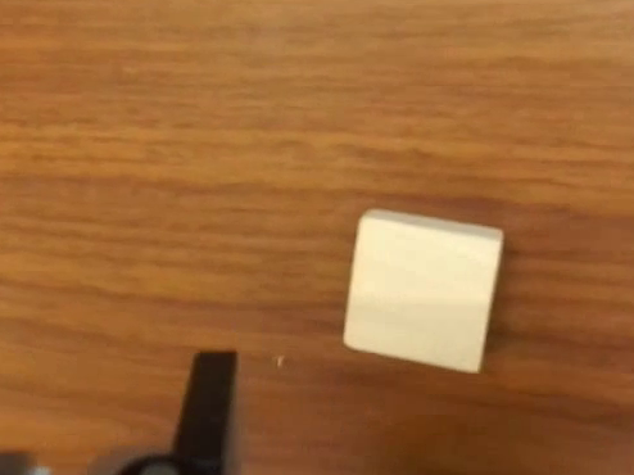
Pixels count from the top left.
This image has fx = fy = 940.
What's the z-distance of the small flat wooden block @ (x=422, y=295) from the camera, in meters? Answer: about 0.215 m
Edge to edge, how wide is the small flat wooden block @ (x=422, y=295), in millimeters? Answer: about 33 mm
